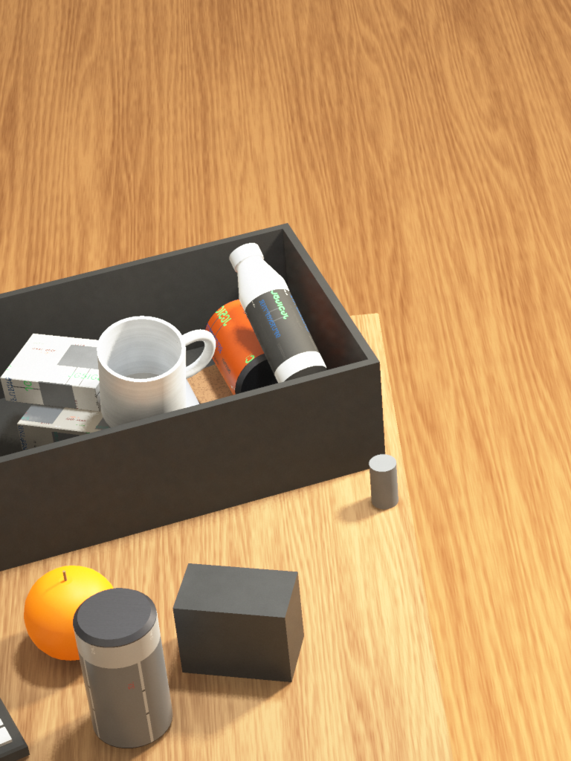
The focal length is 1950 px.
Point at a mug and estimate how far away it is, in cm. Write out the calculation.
Position in the image: (146, 360)
Edges: (154, 317), (160, 414)
Size in pixels = sqrt((160 - 154)^2 + (414 - 317)^2) = 97 px
Actual size ≈ 8.8 cm
Depth = focal length * actual size / size in pixels = 1950 * 8.8 / 97 = 176.9 cm
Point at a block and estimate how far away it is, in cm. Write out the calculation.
Position in the image: (239, 622)
Edges: (233, 676), (242, 567)
Size in pixels = sqrt((242 - 233)^2 + (676 - 567)^2) = 109 px
Actual size ≈ 9.2 cm
Depth = focal length * actual size / size in pixels = 1950 * 9.2 / 109 = 164.6 cm
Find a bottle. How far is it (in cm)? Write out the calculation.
Position in the image: (274, 316)
Edges: (251, 323), (294, 303)
Size in pixels = sqrt((294 - 251)^2 + (323 - 303)^2) = 47 px
Actual size ≈ 4.5 cm
Depth = focal length * actual size / size in pixels = 1950 * 4.5 / 47 = 186.7 cm
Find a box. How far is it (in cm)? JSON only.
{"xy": [55, 373], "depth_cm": 181.3}
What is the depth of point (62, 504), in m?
1.74
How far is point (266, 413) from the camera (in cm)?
175.8
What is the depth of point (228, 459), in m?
1.77
